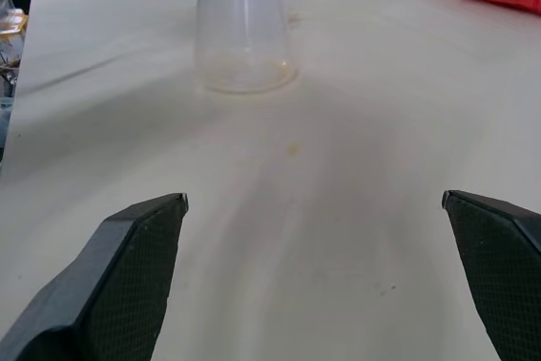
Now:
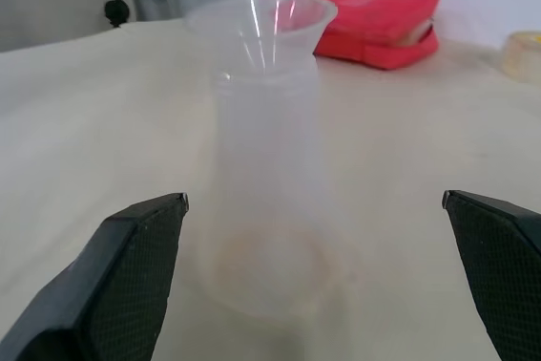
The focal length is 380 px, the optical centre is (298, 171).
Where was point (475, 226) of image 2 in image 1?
on the gripper
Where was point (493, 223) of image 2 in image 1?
on the gripper
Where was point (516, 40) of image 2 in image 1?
out of view
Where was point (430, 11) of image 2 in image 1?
out of view
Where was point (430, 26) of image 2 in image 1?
out of view
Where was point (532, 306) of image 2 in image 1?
on the gripper
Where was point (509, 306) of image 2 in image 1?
on the gripper
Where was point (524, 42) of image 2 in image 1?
out of view
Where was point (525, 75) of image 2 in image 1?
out of view
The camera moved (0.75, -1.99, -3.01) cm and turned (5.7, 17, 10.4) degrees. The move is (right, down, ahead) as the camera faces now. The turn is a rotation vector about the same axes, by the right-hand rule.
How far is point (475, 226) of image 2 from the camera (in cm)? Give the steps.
In image 1: it moves with the camera, so can't triangulate
Depth by eye: about 8.6 cm
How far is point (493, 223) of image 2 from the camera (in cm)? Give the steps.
In image 1: it moves with the camera, so can't triangulate
Depth by eye: about 7.9 cm
